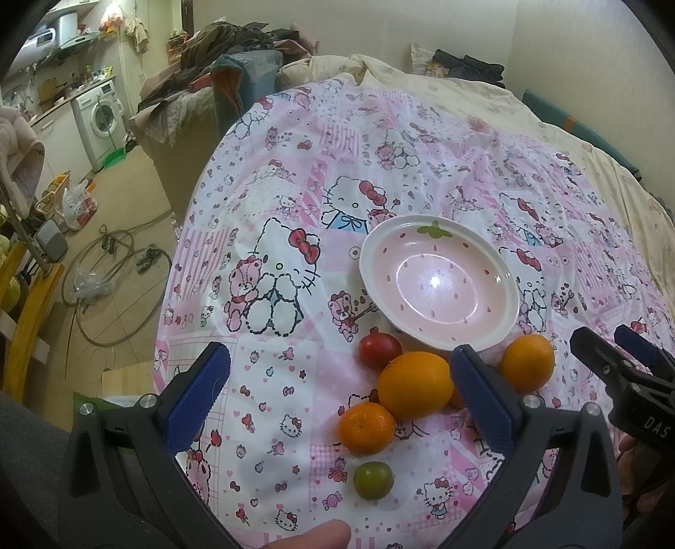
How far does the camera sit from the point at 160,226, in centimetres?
100.7 centimetres.
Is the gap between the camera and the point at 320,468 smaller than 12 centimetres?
Nope.
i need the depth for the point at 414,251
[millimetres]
328 millimetres.
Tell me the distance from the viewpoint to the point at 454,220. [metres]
0.373 metres.
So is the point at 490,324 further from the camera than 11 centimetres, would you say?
Yep.
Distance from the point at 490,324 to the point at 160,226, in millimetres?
1289 millimetres.
